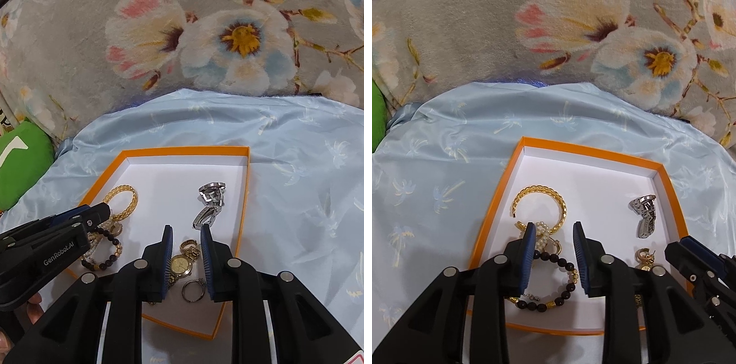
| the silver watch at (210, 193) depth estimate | 190 mm |
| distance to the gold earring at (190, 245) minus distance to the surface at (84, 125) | -254 mm |
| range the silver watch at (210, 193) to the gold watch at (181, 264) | 84 mm |
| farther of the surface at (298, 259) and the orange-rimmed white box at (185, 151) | the orange-rimmed white box at (185, 151) |
